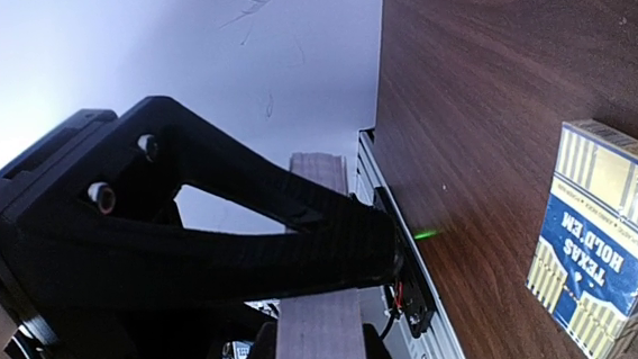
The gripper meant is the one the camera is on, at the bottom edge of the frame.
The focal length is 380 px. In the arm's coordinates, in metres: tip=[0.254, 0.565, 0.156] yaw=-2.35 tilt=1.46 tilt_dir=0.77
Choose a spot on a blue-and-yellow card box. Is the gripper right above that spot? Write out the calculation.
Blue-and-yellow card box: at (597, 275)
Going straight down, the gripper lands at: (318, 342)
Offset right in the picture: about -0.012 m (measured parallel to the ground, though from here the point appears right of the landing spot)
Offset up in the picture: about -0.015 m (measured parallel to the ground, though from here the point appears above the landing spot)
Picture right, in the arm's axes = (cos(yaw), sin(yaw)) = (cos(-2.35), sin(-2.35)) = (-0.703, -0.711)
Picture up, in the arm's axes = (-sin(yaw), cos(yaw)) = (0.711, -0.703)
Move = offset right * picture right + offset up * picture up = -0.012 * (-0.703, -0.711) + (-0.015) * (0.711, -0.703) = (-0.002, 0.019) m
Goal = tip + move = (0.254, 0.565) + (-0.002, 0.019) = (0.252, 0.584) m
Distance to move = sqrt((-0.002)^2 + 0.019^2) = 0.019 m
Lined up (within 0.02 m)? 0.019 < 0.02, so yes
